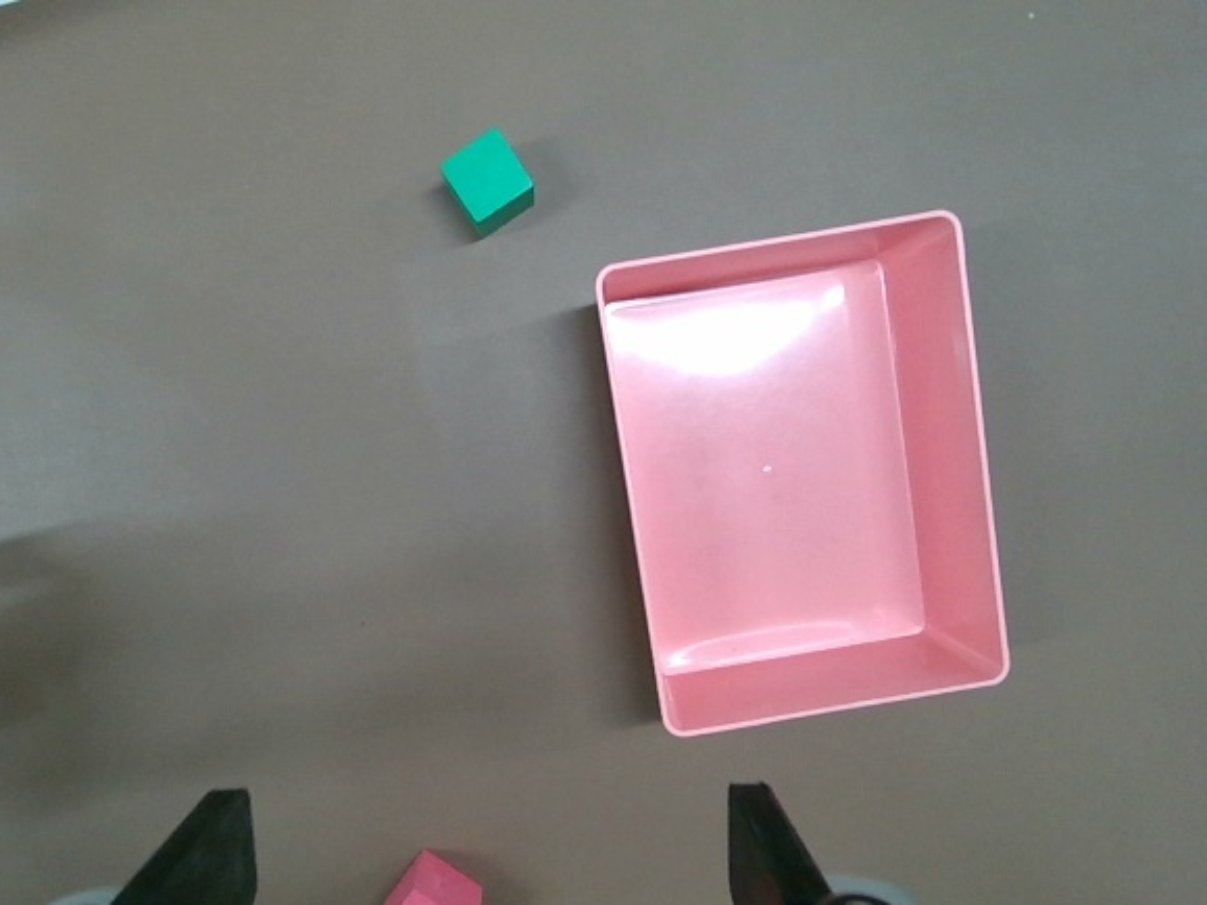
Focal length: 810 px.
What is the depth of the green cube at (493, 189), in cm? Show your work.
Physical size: about 5.6 cm
Edge pixels: (467, 147), (511, 217)
Size in pixels = sqrt((511 - 467)^2 + (217 - 147)^2) = 83 px
Depth = focal length * physical size / size in pixels = 810 * 5.6 / 83 = 54.7 cm
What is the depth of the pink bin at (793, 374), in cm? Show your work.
Physical size: about 25.1 cm
Edge pixels: (631, 502), (985, 447)
Size in pixels = sqrt((985 - 631)^2 + (502 - 447)^2) = 358 px
Depth = focal length * physical size / size in pixels = 810 * 25.1 / 358 = 56.8 cm
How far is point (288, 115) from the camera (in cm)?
59.8
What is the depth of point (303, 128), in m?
0.60
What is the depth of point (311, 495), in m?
0.63
